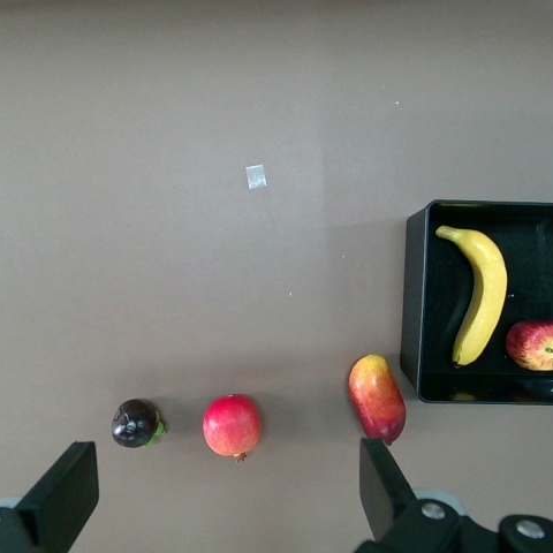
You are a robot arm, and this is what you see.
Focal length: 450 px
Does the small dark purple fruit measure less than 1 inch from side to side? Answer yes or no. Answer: no
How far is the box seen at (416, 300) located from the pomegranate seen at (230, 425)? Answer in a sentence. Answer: The distance of the box from the pomegranate is about 11.1 inches.
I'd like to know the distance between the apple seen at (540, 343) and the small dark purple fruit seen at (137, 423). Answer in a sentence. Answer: The apple and the small dark purple fruit are 20.8 inches apart.
